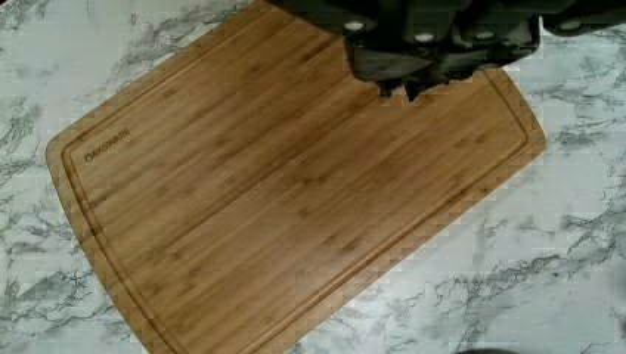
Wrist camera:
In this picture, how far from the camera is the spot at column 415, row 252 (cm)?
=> 42.6 centimeters
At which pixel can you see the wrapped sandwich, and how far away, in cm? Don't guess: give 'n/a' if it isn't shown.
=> n/a
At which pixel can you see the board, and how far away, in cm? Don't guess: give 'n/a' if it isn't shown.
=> column 281, row 205, 42.5 centimeters
